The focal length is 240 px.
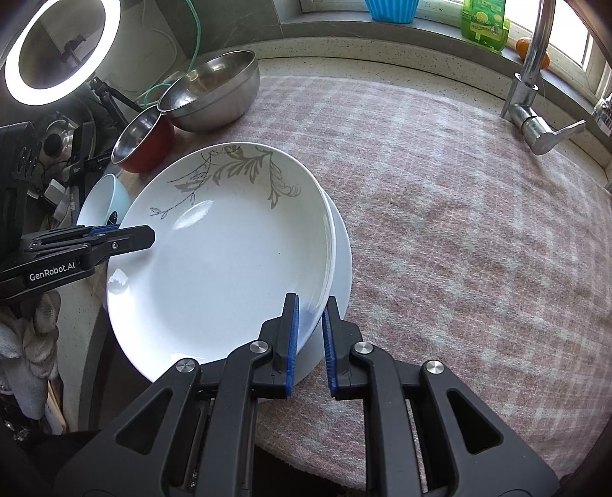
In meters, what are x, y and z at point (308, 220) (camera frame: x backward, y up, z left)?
(-0.150, 0.014, -0.001)

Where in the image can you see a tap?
(536, 84)

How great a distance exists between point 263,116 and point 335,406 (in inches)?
12.44

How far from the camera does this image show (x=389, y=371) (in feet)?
0.206

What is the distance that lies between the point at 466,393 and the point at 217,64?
1.376ft

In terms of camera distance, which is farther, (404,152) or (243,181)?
(404,152)

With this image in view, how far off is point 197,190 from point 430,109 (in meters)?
0.277

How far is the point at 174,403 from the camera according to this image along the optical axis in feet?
0.154

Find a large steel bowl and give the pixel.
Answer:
(210,91)

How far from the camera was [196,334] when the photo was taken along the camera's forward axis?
14.7cm

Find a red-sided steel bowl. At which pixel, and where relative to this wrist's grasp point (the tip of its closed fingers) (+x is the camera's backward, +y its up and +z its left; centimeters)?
(143, 141), offset (-9.9, 16.5, 21.1)

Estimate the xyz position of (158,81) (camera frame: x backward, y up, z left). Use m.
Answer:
(-0.454, 0.457, 0.421)

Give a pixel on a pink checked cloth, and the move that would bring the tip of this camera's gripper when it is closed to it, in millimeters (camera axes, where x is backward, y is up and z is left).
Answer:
[459, 213], offset (-41, 60, -129)

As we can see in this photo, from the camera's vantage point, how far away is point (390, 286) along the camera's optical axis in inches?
6.43

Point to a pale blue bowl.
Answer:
(103, 202)

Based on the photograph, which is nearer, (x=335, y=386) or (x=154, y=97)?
(x=335, y=386)

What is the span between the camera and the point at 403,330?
14.9 cm

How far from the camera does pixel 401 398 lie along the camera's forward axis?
2.01 inches

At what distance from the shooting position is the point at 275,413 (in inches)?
5.60

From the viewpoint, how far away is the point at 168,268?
0.170 m

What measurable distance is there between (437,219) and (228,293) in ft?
0.562

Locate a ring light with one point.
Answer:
(57,50)

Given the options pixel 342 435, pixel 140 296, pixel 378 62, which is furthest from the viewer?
pixel 378 62
